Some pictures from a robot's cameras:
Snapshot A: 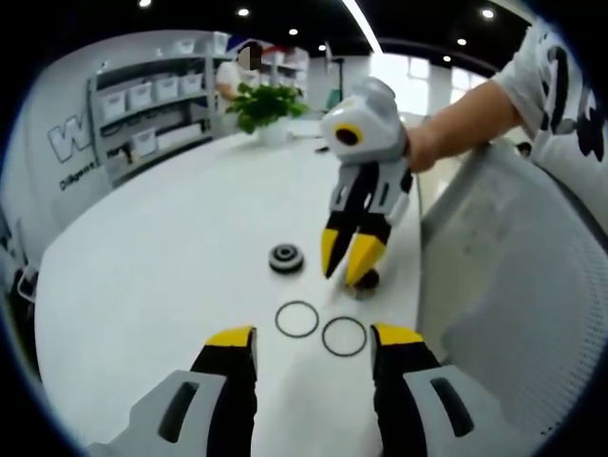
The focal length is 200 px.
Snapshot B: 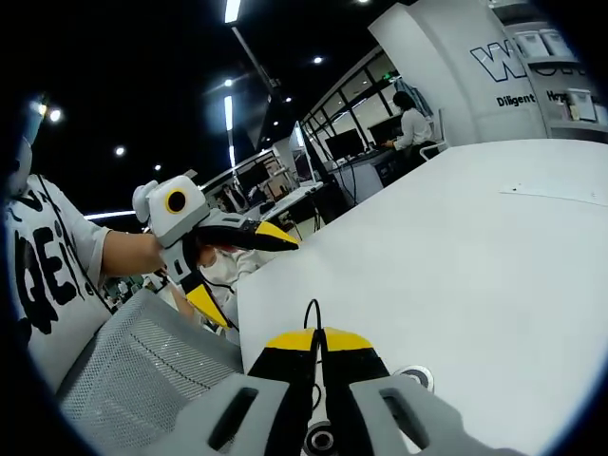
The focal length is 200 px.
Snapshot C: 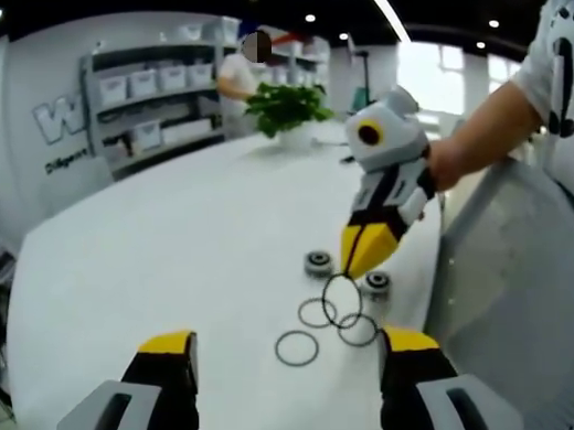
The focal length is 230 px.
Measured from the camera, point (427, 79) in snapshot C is 3.465 m away.
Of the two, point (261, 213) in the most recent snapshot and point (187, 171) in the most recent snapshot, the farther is point (187, 171) in the most recent snapshot.
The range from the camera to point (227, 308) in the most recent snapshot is 0.266 m.
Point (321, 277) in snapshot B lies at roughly 0.376 m from the camera.
